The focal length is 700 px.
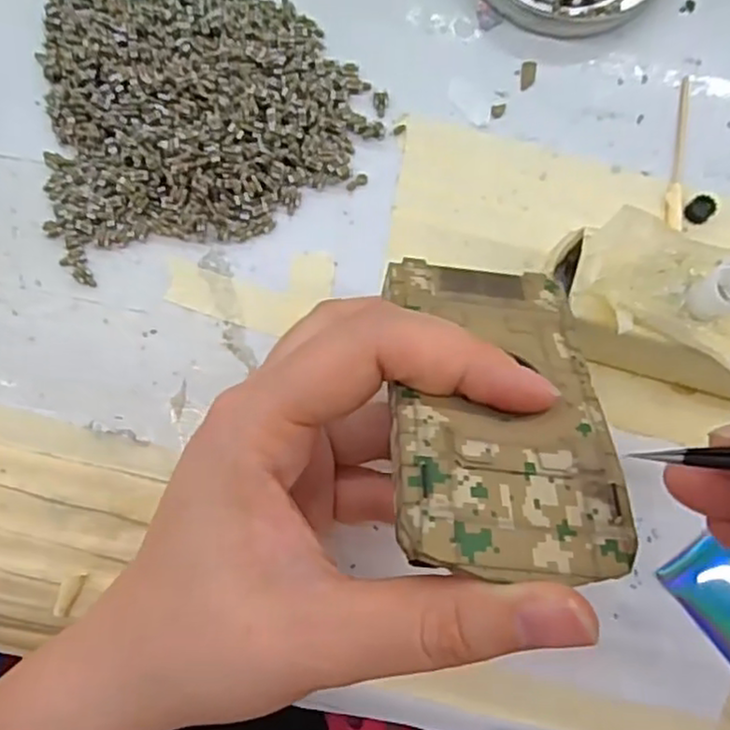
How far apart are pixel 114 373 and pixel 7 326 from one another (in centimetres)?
4.0

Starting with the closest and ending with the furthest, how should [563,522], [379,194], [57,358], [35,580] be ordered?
[563,522]
[35,580]
[57,358]
[379,194]

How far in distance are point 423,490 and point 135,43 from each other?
19.7 cm

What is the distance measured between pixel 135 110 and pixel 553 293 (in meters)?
0.153

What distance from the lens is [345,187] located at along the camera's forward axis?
0.832ft

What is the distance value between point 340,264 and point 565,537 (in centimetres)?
13.4

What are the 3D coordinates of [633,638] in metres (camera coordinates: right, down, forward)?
(0.086, 0.089, 0.225)

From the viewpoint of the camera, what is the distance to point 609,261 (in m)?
0.214

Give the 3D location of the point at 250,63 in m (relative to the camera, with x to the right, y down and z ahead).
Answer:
(-0.041, -0.104, 0.256)

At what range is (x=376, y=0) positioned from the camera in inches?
10.84

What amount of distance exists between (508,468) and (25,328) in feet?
0.554

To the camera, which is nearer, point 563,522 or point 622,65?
point 563,522

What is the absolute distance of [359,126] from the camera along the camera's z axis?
0.257m

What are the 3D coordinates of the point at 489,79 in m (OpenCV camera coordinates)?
(0.043, -0.100, 0.270)

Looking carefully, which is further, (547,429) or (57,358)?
(57,358)

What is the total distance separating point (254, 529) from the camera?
156 mm

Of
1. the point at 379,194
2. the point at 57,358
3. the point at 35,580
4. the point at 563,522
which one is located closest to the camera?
the point at 563,522

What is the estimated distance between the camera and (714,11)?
0.283 meters

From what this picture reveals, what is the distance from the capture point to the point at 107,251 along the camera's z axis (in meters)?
0.239

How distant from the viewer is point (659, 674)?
0.223m

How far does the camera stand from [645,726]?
8.64 inches

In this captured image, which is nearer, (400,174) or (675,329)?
(675,329)

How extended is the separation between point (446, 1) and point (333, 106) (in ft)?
0.202
